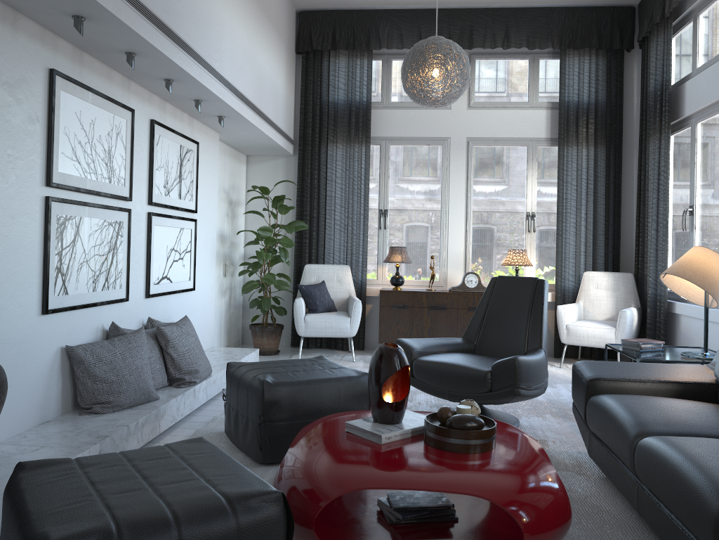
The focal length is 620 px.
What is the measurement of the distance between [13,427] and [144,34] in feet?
5.85

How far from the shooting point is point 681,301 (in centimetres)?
503

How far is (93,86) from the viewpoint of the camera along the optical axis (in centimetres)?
312

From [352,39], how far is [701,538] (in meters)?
5.23

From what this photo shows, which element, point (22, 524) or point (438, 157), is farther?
point (438, 157)

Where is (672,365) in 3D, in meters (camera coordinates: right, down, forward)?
(1.52, 0.58, 3.02)

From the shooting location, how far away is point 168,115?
4054 millimetres

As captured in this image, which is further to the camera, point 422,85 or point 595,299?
point 595,299

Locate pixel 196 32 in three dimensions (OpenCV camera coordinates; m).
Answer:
(-0.91, -1.18, 3.46)

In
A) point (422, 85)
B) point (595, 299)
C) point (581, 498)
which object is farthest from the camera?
point (595, 299)

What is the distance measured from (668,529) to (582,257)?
13.7 ft

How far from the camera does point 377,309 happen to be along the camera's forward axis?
611cm

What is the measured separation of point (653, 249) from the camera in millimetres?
5168

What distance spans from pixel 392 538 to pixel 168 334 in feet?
6.52

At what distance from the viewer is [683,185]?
16.7 feet

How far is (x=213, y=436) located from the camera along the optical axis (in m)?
3.07

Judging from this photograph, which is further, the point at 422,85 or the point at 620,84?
the point at 620,84

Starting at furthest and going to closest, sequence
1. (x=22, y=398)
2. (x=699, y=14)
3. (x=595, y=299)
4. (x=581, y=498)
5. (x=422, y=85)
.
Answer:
(x=595, y=299)
(x=699, y=14)
(x=422, y=85)
(x=22, y=398)
(x=581, y=498)

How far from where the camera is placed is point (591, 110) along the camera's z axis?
5808mm

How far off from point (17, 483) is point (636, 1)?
239 inches

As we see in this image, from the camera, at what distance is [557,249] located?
582 cm

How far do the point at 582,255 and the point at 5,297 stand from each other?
191 inches

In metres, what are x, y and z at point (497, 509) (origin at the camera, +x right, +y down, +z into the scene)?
(0.50, 0.96, 2.27)
